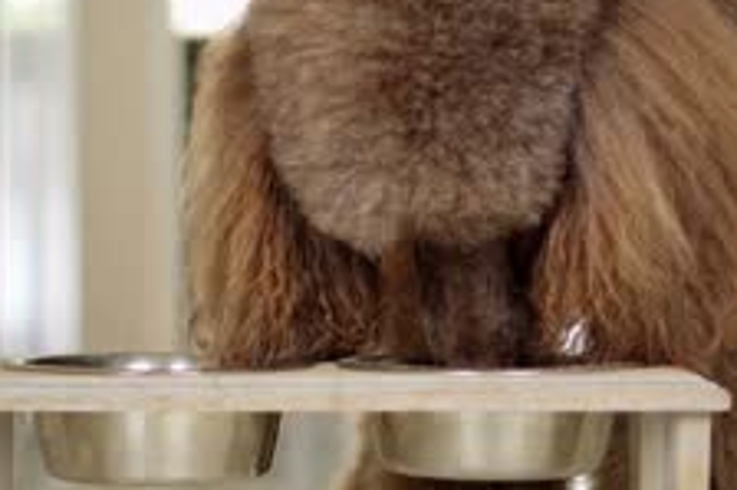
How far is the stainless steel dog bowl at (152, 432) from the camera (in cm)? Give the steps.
Edges: (33, 418), (280, 418)
Real size ≈ 14.5 cm
Size in the image = 280 − 33 = 247 px
Focal length ≈ 1750 px
Distance = focal length × real size ÷ size in the image = 1750 × 14.5 ÷ 247 = 102.7 cm
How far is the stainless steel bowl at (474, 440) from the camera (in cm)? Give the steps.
Edges: (369, 440), (609, 440)
Real size ≈ 14.6 cm
Size in the image = 609 − 369 = 240 px
Distance = focal length × real size ÷ size in the image = 1750 × 14.6 ÷ 240 = 106.5 cm
